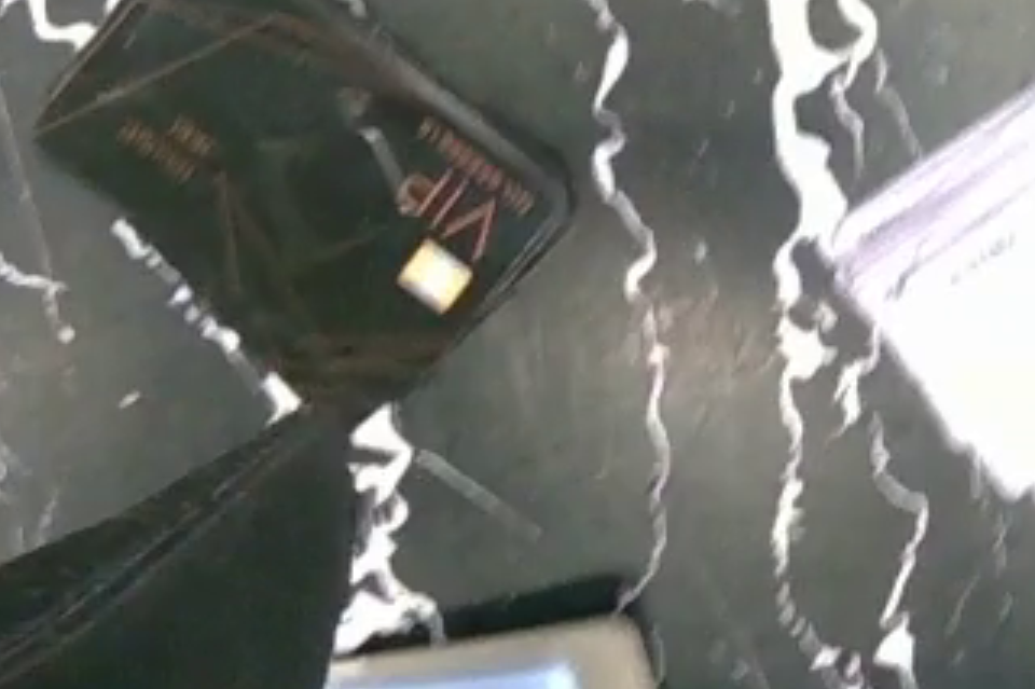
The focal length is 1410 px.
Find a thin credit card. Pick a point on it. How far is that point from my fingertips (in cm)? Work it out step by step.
Where the fingertips would meet: at (702, 437), depth ~ 14.9 cm
Thin credit card: at (321, 185), depth ~ 26.1 cm
Ahead = object depth - fingertip depth = 26.1 - 14.9 = 11.2 cm
Right of the fingertips ~ -7.2 cm
Down from the fingertips ~ -3.2 cm
Straight-line distance = sqrt(ahead**2 + right**2 + down**2) = sqrt(11.2**2 + (-7.2)**2 + (-3.2)**2) = 13.7 cm
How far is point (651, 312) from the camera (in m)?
0.279
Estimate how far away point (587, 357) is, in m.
0.282
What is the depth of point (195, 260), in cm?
26.6
